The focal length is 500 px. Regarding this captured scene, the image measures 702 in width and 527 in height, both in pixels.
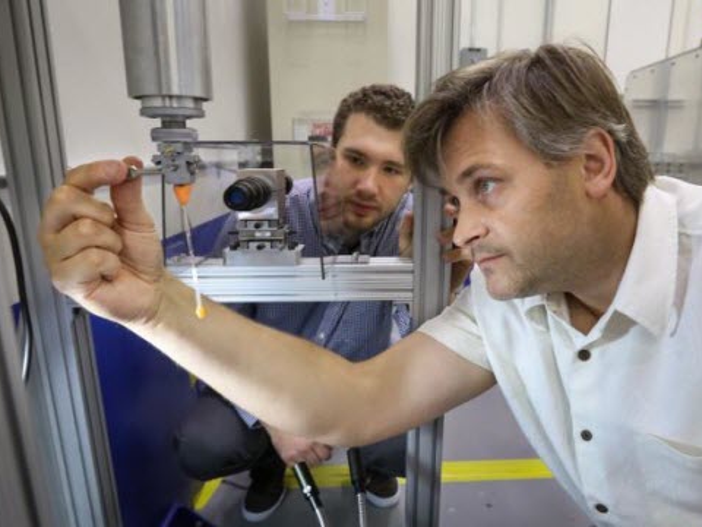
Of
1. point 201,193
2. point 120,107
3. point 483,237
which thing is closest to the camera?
point 483,237

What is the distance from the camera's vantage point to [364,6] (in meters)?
2.18

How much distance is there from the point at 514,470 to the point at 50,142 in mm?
1445

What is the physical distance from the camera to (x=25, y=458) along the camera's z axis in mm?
404

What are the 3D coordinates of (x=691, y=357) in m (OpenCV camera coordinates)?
(0.43, 0.12, 0.60)

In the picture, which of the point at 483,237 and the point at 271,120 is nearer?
the point at 483,237

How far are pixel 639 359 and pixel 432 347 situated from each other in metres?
0.28

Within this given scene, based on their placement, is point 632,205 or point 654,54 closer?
point 632,205

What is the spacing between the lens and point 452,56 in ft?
2.13

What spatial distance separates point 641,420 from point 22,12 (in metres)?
0.97

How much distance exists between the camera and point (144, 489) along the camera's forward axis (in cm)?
117

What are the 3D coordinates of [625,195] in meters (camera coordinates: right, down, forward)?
(0.39, -0.10, 0.69)

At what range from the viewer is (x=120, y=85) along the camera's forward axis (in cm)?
115

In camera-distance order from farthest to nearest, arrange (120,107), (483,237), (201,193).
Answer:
(120,107)
(201,193)
(483,237)

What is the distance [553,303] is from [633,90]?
190cm

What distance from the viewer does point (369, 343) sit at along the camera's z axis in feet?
3.80

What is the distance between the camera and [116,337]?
1.04 m

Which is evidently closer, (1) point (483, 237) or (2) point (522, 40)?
(1) point (483, 237)

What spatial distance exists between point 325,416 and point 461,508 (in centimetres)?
85

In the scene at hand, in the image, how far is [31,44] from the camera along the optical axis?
0.69m

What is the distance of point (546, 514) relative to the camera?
1348 millimetres

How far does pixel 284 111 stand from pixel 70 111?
1.38m

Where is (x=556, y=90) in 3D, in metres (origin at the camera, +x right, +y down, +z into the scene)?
(0.27, -0.23, 0.64)
